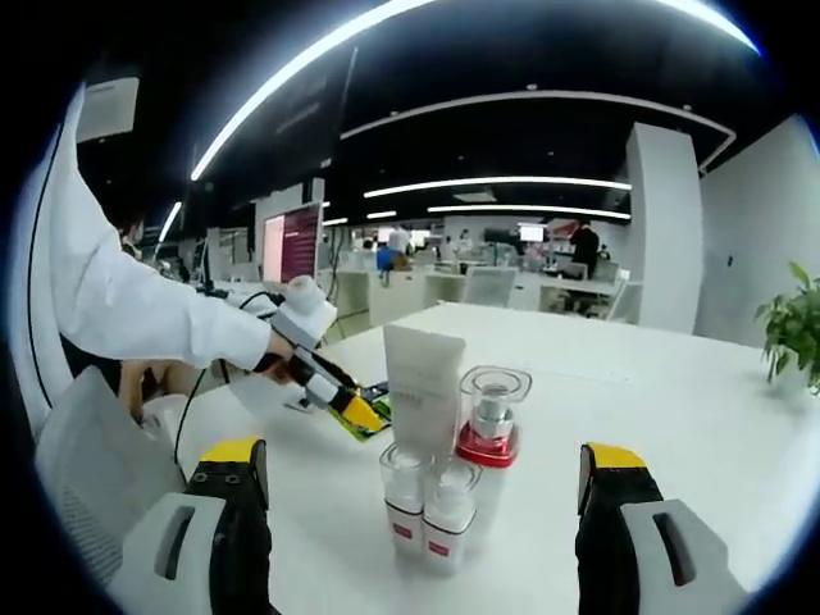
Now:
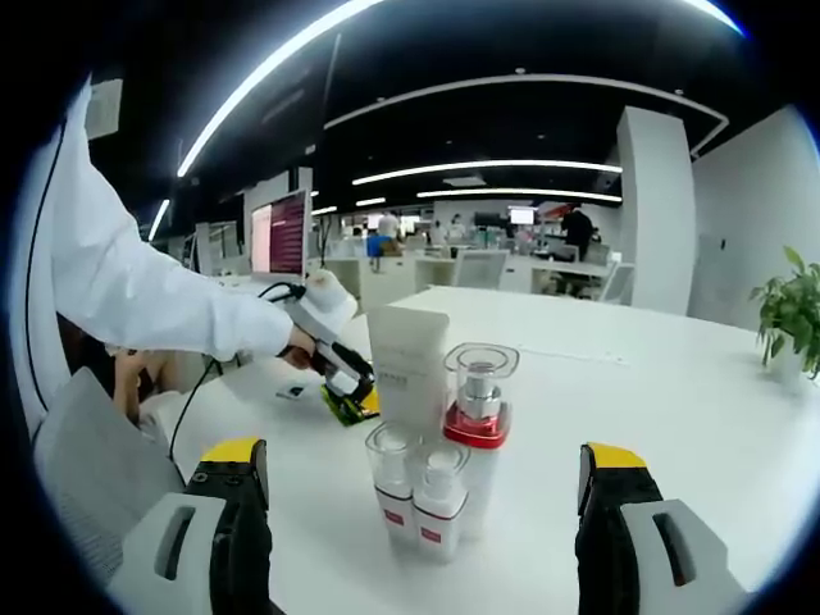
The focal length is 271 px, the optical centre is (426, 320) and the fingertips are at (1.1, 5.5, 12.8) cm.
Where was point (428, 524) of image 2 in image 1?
[436, 538]
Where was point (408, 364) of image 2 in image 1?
[423, 385]
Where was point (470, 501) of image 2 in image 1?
[479, 517]
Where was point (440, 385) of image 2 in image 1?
[454, 405]
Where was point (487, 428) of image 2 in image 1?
[498, 448]
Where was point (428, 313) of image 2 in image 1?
[446, 336]
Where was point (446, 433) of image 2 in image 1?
[458, 452]
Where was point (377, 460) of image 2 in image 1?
[390, 476]
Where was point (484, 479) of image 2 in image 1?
[494, 497]
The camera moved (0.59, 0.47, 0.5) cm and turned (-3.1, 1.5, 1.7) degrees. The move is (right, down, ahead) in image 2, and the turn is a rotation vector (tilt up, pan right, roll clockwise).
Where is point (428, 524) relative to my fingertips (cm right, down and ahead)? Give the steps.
Match in image 1: (436, 538)
Lens distortion: too large to triangulate
Depth ≈ 13.3 cm
Right of the camera ≈ 0.1 cm
Down from the camera ≈ 12.7 cm
Offset = (right, down, depth) − fingertips = (0.1, 12.7, 13.3) − (1.1, 5.5, 12.8) = (-1.0, 7.2, 0.5) cm
Would closing now pinch that exact spot? no
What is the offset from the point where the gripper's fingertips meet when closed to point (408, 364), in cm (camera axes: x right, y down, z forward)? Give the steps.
Match in image 1: (423, 385)
Lens distortion: small
Without the rotation = (423, 385) rotated by (3.1, -1.5, -1.7) degrees = (418, 370)
Parallax in x = 418 − 408 = 10 px
Pixels from centre = 418 − 426 = -8 px
Depth = (focal length × move right − pixels from centre × move ahead) / parallax = (271 × 0.59 − (-8) × 0.5) / 10 = (159.89 − (-4)) / 10 = 163.89 / 10 = 16.4 cm
Right of the camera = (x − centre x) × depth / focal length = (408 − 426) × 16.4 / 271 = -1.1 cm
Down from the camera = (y − centre y) × depth / focal length = (364 − 320) × 16.4 / 271 = 2.7 cm
Offset = (right, down, depth) − fingertips = (-1.1, 2.7, 16.4) − (1.1, 5.5, 12.8) = (-2.2, -2.8, 3.6) cm
Would closing now pinch that exact spot? no
